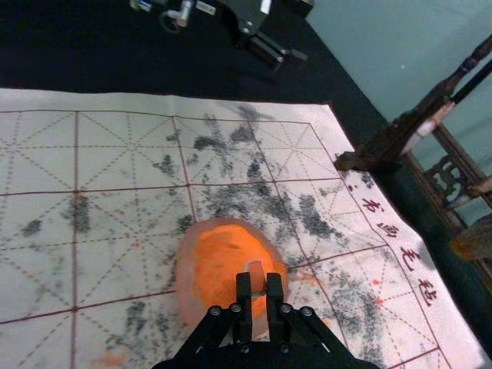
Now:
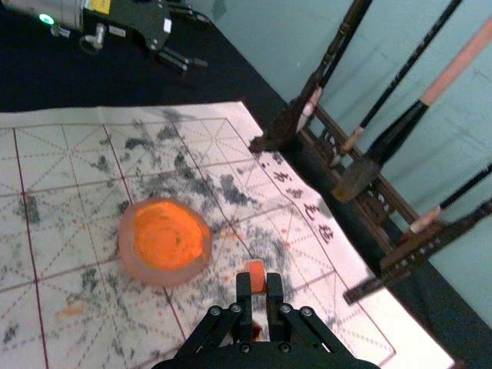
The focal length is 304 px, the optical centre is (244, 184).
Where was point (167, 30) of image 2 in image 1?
[265, 11]
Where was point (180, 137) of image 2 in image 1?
[256, 141]
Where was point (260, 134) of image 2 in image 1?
[350, 148]
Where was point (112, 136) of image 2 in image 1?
[181, 132]
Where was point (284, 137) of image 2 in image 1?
[380, 157]
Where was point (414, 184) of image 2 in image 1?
out of view
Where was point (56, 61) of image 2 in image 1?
[131, 38]
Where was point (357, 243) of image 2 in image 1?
[468, 311]
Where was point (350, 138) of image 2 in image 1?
[491, 179]
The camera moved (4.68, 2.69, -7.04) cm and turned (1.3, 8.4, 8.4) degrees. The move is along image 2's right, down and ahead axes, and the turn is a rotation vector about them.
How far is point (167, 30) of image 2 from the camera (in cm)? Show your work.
Same point in image 1: (265, 11)
Lens distortion: small
With the camera's turn undone = (265, 11) rotated by (-1.3, -8.4, -8.4) degrees = (196, 21)
Shift in x = 196 - 167 = 29 px
Pixels from centre = 196 - 244 = -48 px
Depth = (focal length × move right - pixels from centre × move ahead) / shift = (304 × 4.68 - (-48) × (-7.04)) / 29 = (1422.72 - 337.92) / 29 = 1084.8 / 29 = 37.4 cm
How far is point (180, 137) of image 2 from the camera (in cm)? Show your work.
Same point in image 1: (256, 141)
Lens distortion: small
With the camera's turn undone = (256, 141) rotated by (-1.3, -8.4, -8.4) degrees = (206, 150)
Shift in x = 206 - 180 = 26 px
Pixels from centre = 206 - 244 = -38 px
Depth = (focal length × move right - pixels from centre × move ahead) / shift = (304 × 4.68 - (-38) × (-7.04)) / 26 = (1422.72 - 267.52) / 26 = 1155.2 / 26 = 44.4 cm
